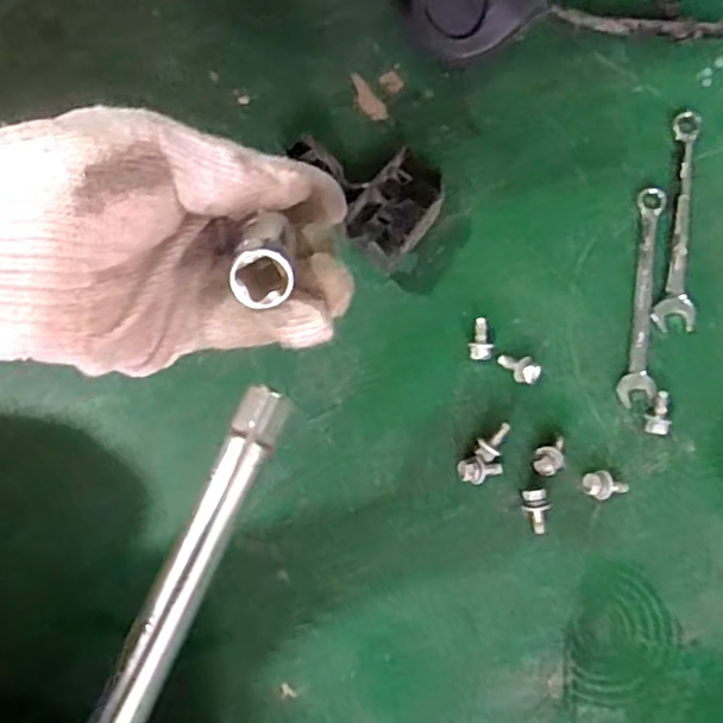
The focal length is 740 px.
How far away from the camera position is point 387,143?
569mm

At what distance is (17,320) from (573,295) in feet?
1.258

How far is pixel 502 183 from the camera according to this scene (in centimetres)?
55.0

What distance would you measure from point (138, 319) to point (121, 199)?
41mm

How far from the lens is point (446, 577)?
1.482 ft

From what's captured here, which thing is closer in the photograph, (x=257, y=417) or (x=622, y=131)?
(x=257, y=417)

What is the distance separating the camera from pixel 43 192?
218 mm

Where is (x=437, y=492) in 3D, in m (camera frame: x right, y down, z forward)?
(0.048, 0.084, 0.470)

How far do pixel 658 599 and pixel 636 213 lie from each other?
0.265 metres

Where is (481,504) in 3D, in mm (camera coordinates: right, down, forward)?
(75, 90, 465)

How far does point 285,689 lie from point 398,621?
0.077 m

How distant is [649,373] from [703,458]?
63mm

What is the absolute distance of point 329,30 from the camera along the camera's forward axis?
0.611 meters

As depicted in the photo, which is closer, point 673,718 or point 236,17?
point 673,718

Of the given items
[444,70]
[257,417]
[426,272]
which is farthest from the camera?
[444,70]

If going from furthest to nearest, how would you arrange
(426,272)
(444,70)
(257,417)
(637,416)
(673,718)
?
(444,70), (426,272), (637,416), (673,718), (257,417)

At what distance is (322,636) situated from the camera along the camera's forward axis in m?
0.443

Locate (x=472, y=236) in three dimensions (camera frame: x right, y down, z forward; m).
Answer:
(0.081, -0.091, 0.536)

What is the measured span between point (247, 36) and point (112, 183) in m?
0.453

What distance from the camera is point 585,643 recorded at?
434mm

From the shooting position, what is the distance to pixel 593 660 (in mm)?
430

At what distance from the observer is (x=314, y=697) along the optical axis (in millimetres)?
433
